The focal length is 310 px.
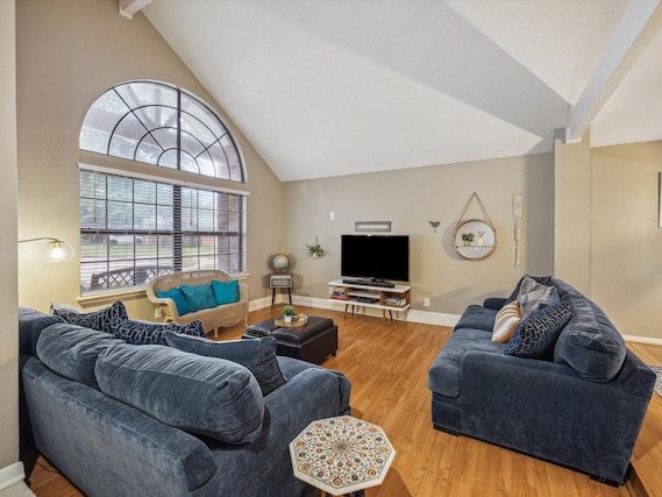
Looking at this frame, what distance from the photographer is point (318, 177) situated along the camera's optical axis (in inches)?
227

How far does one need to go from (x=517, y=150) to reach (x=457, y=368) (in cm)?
331

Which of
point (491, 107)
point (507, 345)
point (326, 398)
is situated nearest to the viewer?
point (326, 398)

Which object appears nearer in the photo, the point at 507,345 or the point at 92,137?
the point at 507,345

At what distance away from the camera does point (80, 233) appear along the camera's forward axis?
11.6ft

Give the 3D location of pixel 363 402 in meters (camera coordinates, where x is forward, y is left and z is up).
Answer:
(2.53, -0.27, -1.25)

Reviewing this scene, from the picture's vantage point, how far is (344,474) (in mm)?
1004

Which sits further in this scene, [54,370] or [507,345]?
[507,345]

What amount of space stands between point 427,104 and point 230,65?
8.70 feet

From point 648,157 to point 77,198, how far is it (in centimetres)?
642

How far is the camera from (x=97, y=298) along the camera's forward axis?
3.62 m

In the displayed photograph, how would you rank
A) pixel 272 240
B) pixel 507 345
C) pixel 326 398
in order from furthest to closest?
pixel 272 240 → pixel 507 345 → pixel 326 398

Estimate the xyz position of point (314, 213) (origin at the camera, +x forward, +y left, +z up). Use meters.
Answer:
(5.84, 0.29, 0.65)

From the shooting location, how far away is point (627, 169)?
3.57m

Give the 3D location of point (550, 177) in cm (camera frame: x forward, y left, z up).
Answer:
(391, -284, 91)

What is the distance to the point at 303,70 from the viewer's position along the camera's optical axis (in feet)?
12.8

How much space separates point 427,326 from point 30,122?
5159 millimetres

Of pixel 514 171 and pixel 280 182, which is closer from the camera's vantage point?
pixel 514 171

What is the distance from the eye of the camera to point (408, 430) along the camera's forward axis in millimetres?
2164

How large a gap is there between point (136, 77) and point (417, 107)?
139 inches

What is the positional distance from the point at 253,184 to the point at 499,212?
4.00 metres

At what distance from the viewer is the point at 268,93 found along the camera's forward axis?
4.42 metres

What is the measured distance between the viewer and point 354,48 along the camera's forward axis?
11.2 feet
